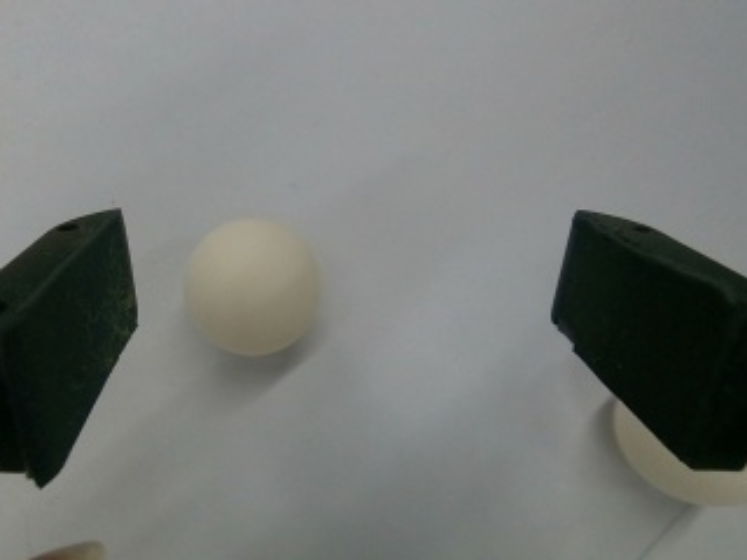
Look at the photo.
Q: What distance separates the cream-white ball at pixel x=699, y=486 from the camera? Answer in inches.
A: Around 6 in.
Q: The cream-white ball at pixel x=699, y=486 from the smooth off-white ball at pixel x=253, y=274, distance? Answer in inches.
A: It comes to 6 in.
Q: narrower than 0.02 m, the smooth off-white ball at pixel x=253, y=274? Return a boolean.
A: false
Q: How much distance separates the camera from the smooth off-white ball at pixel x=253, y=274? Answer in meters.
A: Its depth is about 0.15 m.
